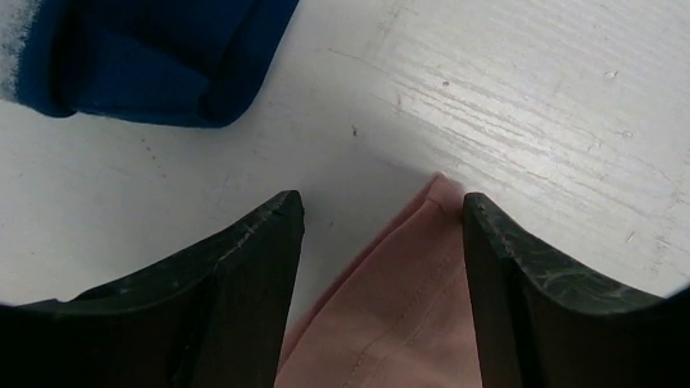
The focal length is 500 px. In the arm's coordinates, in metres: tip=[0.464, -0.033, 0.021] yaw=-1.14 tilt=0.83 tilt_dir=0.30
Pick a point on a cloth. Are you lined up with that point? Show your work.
Cloth: at (378, 372)
Where the gripper would land, going straight down: (378, 200)
Offset right in the picture ≈ 0.000 m
Offset up in the picture ≈ -0.056 m
Picture right, in the arm's axes = (cos(yaw), sin(yaw)) = (cos(-1.14), sin(-1.14)) = (0.418, -0.909)
Picture up, in the arm's axes = (-sin(yaw), cos(yaw)) = (0.909, 0.418)
Move = offset right × picture right + offset up × picture up = 0.000 × (0.418, -0.909) + (-0.056) × (0.909, 0.418) = (-0.051, -0.023) m
Target = tip + move = (0.464, -0.033) + (-0.051, -0.023) = (0.413, -0.056) m
Distance to move = √((-0.051)² + (-0.023)²) = 0.056 m
Lined up (within 0.02 m)? 0.056 ≥ 0.02, so no
